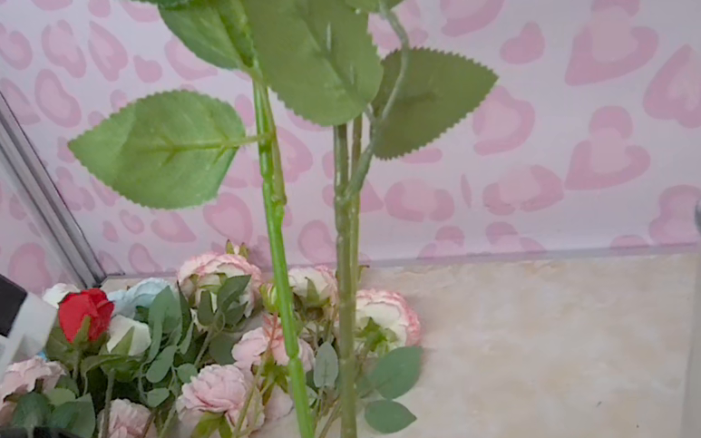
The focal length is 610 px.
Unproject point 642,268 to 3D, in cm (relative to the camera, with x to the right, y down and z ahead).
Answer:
(25.3, 4.4, 55.2)

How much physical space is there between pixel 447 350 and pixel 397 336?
46mm

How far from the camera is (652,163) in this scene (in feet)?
1.847

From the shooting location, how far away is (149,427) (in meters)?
0.533

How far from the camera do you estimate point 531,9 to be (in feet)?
1.758

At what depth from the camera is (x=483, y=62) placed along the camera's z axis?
569mm

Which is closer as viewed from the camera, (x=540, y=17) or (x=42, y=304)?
(x=42, y=304)

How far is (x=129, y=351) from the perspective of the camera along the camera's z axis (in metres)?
0.574

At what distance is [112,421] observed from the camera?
1.704 ft

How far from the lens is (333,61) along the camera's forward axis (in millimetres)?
170

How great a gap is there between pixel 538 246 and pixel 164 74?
0.444 meters

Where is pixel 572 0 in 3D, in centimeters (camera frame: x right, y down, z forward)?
(17.6, -16.1, 52.3)

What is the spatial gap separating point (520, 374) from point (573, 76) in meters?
0.243

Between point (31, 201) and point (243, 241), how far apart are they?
33.0 centimetres

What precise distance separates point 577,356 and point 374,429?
0.553 ft

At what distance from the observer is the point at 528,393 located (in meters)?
0.472

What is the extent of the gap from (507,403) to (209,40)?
369 mm

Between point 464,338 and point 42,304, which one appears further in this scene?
point 464,338

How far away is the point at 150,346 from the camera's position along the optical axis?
1.937 feet

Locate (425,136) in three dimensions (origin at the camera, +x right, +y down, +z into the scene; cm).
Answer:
(2.4, -2.4, 20.4)
